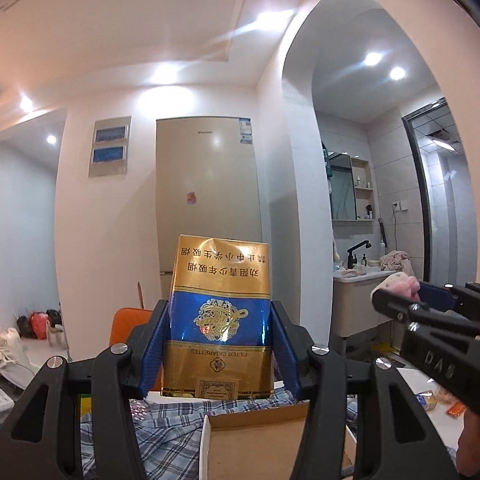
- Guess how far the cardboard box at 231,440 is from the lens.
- approximately 29.8 cm
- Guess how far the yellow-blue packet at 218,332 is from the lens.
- approximately 9.9 cm
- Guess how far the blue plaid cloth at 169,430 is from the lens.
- approximately 32.2 cm
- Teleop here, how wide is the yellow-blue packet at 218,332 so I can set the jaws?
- approximately 4.8 cm
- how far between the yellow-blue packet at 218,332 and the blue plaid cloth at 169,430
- approximately 39.5 cm
